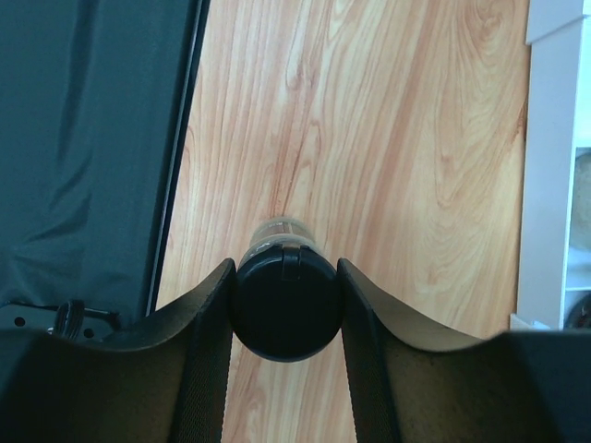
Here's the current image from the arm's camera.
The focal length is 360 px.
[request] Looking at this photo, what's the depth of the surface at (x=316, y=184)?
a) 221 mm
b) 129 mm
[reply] a
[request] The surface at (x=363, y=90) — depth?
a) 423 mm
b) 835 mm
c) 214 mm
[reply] c
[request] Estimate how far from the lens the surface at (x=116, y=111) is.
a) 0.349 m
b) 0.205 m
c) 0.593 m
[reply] b
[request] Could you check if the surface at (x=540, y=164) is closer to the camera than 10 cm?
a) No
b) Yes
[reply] a
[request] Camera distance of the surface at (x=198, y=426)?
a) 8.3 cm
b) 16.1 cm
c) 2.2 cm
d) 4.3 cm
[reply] a
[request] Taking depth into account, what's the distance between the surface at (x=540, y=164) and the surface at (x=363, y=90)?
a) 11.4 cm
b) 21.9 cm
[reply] a
